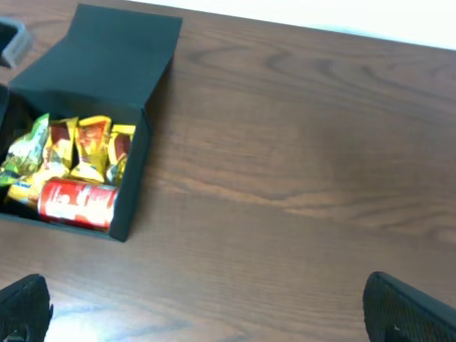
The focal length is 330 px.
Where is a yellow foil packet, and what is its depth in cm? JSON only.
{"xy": [94, 129], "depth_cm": 48.9}
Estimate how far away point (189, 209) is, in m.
0.491
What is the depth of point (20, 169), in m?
0.465
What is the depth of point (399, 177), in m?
0.505
